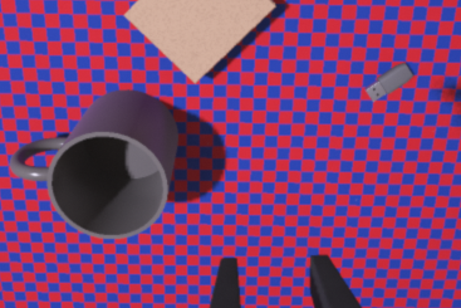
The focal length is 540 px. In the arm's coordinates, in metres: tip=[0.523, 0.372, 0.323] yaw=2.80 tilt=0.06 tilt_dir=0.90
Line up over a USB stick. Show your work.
USB stick: pixel (390, 82)
Spot straight below the gripper: (238, 18)
Offset right in the image ≈ 0.115 m
Offset up in the image ≈ -0.056 m
Image right, in the arm's axes = (cos(yaw), sin(yaw)) = (cos(2.80), sin(2.80)) = (-0.942, 0.335)
Image up, in the arm's axes = (-sin(yaw), cos(yaw)) = (-0.335, -0.942)
Move = offset right * image right + offset up * image up = 0.115 * (-0.942, 0.335) + (-0.056) * (-0.335, -0.942) = (-0.090, 0.091) m
Goal = tip + move = (0.523, 0.372) + (-0.090, 0.091) = (0.433, 0.463) m
Length of the move = sqrt((-0.090)^2 + 0.091^2) = 0.128 m
Lined up already (within 0.02 m)? 0.128 >= 0.02, so no
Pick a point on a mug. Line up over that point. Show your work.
Mug: pixel (110, 169)
Spot straight below the gripper: (238, 18)
Offset right in the image ≈ -0.106 m
Offset up in the image ≈ -0.126 m
Image right, in the arm's axes = (cos(yaw), sin(yaw)) = (cos(2.80), sin(2.80)) = (-0.942, 0.335)
Image up, in the arm's axes = (-sin(yaw), cos(yaw)) = (-0.335, -0.942)
Move = offset right * image right + offset up * image up = -0.106 * (-0.942, 0.335) + (-0.126) * (-0.335, -0.942) = (0.142, 0.083) m
Goal = tip + move = (0.523, 0.372) + (0.142, 0.083) = (0.665, 0.455) m
Length of the move = sqrt(0.142^2 + 0.083^2) = 0.164 m
Lined up already (within 0.02 m)? 0.164 >= 0.02, so no
